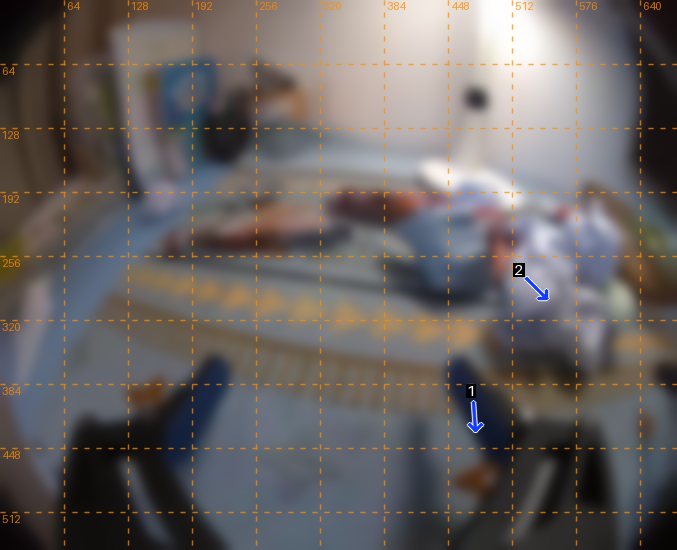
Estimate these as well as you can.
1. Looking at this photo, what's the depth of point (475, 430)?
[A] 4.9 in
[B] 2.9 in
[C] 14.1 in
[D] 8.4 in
B
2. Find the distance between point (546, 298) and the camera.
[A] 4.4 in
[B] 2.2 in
A
